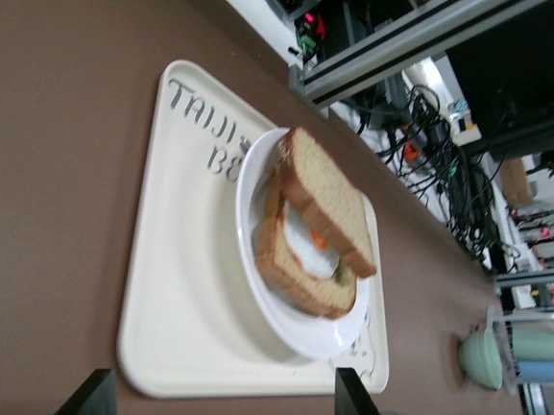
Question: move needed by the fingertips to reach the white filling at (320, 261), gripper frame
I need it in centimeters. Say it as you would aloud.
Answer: Eight centimetres to the right, two centimetres up, nineteen centimetres forward.

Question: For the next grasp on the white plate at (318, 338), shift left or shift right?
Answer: Right.

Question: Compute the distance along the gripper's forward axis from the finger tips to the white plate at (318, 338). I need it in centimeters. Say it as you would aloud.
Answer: Nineteen centimetres.

